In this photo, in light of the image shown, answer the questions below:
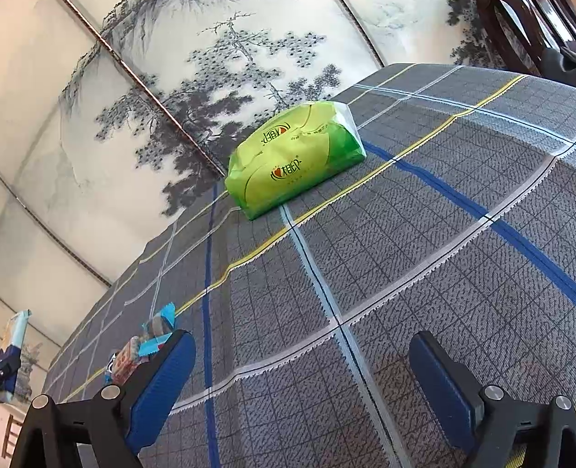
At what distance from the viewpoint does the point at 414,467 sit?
72 mm

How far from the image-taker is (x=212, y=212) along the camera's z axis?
0.408 metres

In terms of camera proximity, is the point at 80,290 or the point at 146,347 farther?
the point at 80,290

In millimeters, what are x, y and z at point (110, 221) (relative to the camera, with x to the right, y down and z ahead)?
(-472, -40, 642)

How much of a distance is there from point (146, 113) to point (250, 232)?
46.8cm

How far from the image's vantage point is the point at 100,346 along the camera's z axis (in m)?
0.372

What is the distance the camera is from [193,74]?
52.0cm

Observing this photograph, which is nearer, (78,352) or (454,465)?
(454,465)

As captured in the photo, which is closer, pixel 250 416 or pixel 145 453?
pixel 250 416

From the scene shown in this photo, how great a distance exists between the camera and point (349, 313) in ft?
0.486

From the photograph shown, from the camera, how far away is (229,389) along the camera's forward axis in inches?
6.19

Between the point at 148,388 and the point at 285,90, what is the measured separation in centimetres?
64.8

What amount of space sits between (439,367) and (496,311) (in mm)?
49

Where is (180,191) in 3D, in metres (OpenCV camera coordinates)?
(-0.260, -0.105, 0.644)

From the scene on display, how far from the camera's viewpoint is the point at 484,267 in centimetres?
11.4

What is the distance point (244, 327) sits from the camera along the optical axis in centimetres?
18.9

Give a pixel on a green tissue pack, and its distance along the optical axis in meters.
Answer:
(294,160), 0.251 meters

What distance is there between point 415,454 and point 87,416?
11.5cm

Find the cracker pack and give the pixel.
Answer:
(15, 339)
